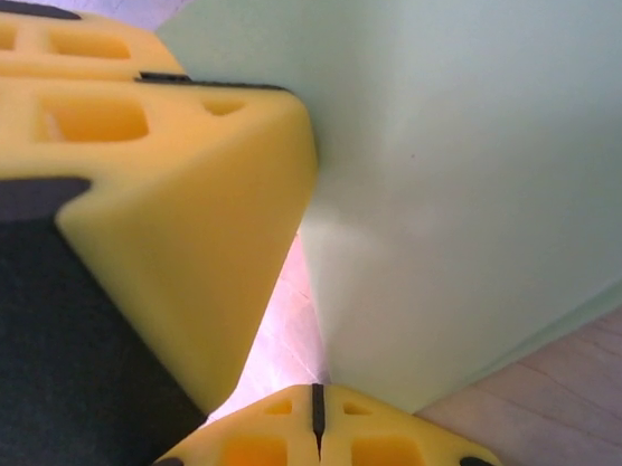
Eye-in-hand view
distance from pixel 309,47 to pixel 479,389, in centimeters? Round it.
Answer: 5
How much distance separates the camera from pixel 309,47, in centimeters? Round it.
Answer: 6
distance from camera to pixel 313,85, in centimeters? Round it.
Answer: 6
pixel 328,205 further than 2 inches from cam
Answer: Yes
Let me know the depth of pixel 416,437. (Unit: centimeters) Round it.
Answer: 7
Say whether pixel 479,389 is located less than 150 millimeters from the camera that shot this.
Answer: Yes
